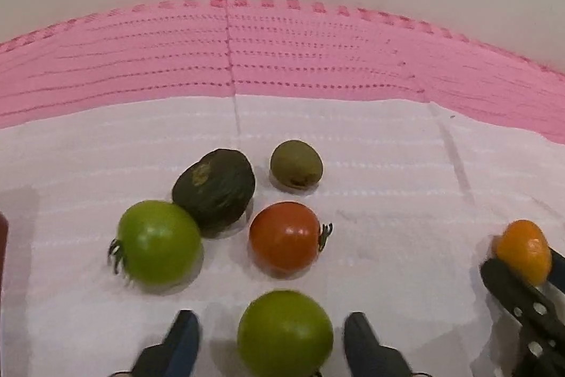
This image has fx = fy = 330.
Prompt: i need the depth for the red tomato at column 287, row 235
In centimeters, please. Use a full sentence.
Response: The red tomato at column 287, row 235 appears at a camera distance of 13 centimeters.

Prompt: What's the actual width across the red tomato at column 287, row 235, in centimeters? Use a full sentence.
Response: A gripper closing on the red tomato at column 287, row 235 needs an opening of about 3 centimeters.

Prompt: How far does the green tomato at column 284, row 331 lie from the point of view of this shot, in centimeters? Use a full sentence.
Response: The green tomato at column 284, row 331 has a depth from the camera of 11 centimeters.

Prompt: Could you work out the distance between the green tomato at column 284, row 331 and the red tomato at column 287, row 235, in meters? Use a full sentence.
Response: A straight line from the green tomato at column 284, row 331 to the red tomato at column 287, row 235 would be 0.04 meters long.

